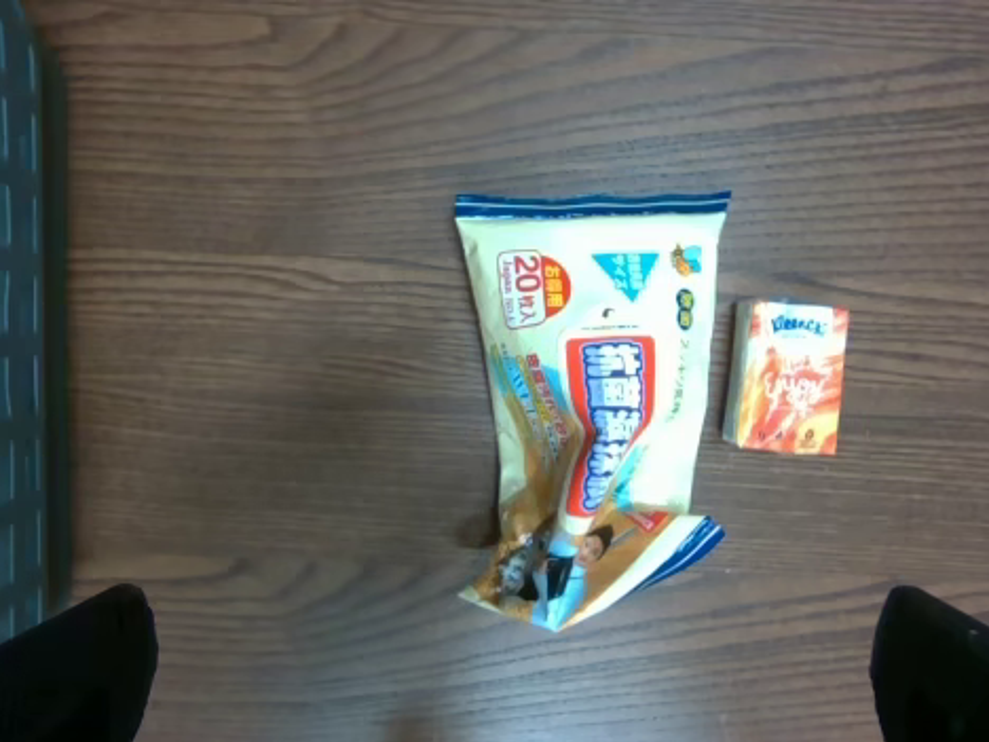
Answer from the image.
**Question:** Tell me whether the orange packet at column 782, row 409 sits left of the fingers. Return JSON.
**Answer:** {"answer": false}

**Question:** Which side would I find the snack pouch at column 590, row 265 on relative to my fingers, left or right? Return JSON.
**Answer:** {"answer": "right"}

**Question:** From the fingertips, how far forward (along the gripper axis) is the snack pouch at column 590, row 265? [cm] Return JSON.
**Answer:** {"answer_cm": 24.8}

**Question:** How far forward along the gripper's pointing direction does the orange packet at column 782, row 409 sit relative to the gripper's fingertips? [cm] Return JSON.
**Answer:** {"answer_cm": 22.9}

